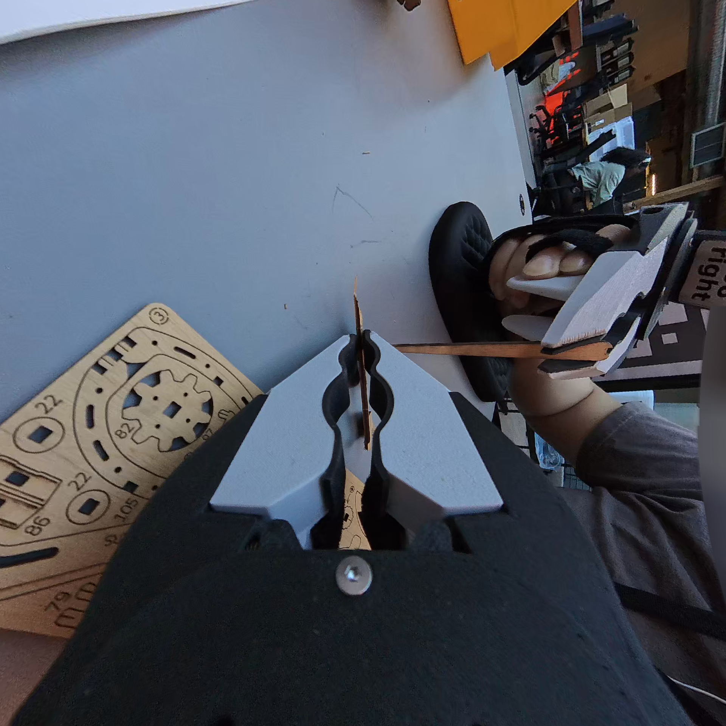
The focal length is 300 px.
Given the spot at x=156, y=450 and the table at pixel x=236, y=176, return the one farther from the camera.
the table at pixel x=236, y=176
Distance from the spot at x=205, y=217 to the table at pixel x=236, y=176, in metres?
~0.023 m
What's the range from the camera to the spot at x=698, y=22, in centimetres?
~389.5 cm
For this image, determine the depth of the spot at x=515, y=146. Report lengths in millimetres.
~498 mm
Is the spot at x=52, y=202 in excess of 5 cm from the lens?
yes
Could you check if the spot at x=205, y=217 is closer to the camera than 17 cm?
yes
